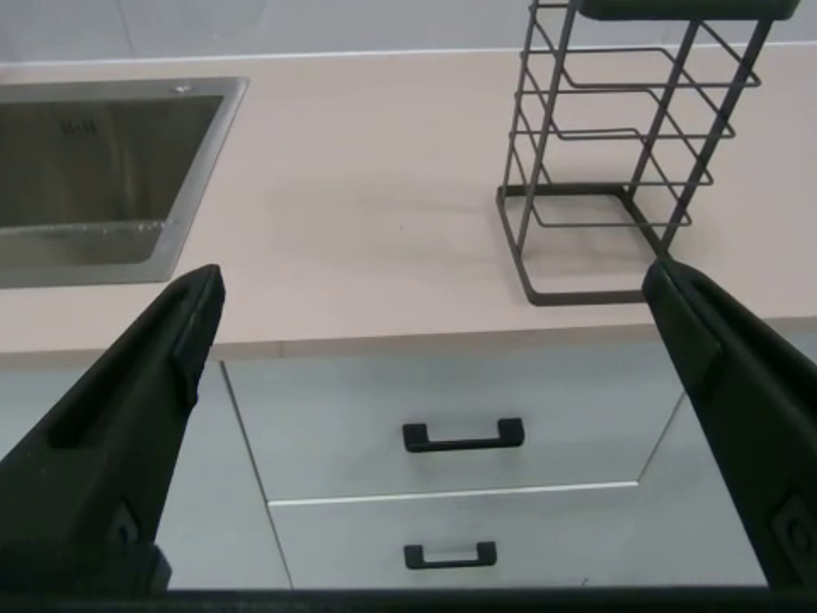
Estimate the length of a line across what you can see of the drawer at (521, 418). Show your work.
Actual size ≈ 34.8 cm
Edges: (245, 431), (670, 412)
Apparent size = √((670 - 245)² + (431 - 412)²) = 425 px
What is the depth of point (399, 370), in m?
0.39
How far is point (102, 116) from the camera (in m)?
0.68
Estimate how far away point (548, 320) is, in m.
0.38
